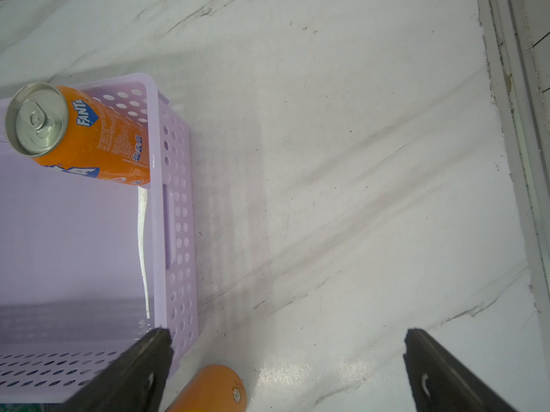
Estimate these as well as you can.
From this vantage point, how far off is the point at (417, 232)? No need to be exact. 243 mm or so.
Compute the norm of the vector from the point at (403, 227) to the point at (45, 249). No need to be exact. Around 427 mm, point to point.
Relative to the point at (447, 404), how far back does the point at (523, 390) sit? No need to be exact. Around 152 mm, I think.
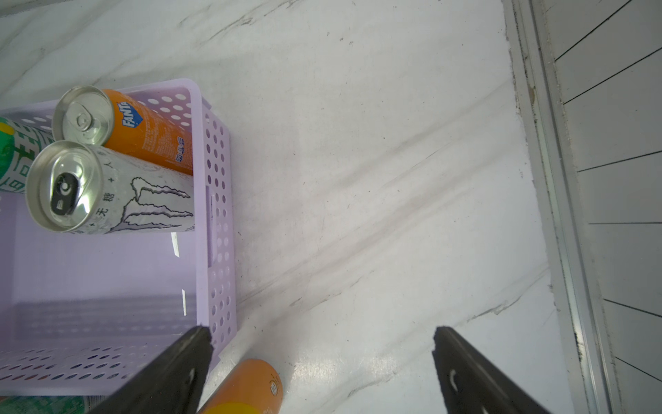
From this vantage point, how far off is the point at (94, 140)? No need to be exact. 182 mm or so.
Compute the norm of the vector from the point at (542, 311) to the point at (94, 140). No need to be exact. Around 436 mm, point to point.
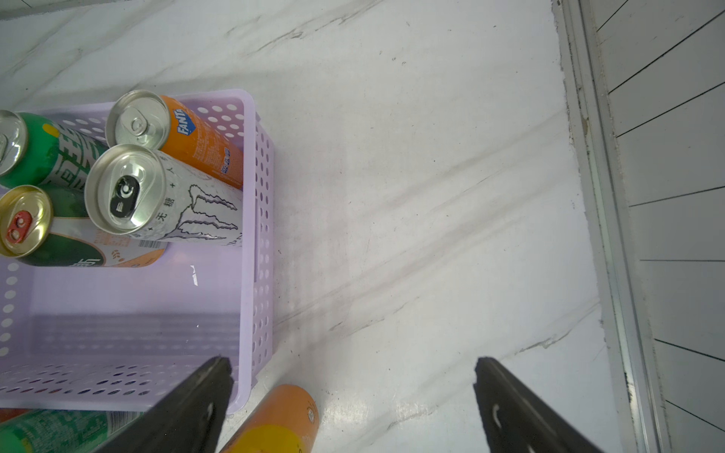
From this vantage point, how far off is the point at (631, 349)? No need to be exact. 255 mm or so.
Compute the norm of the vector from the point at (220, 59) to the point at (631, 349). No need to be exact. Around 563 mm, point to point.
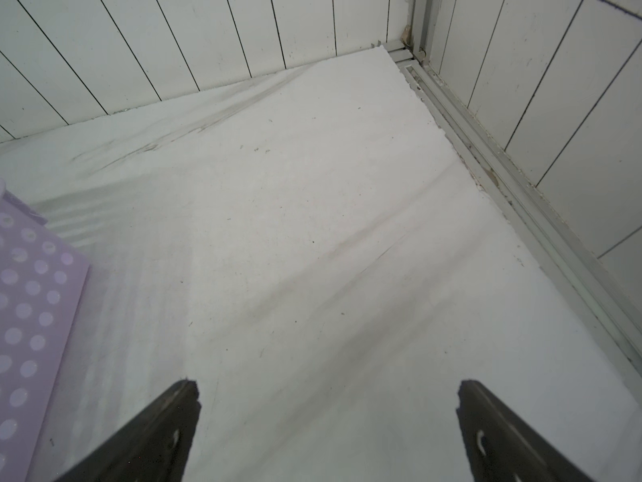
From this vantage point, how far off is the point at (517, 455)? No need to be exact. 67 mm or so.
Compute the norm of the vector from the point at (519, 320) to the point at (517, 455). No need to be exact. Around 130 mm, point to point.
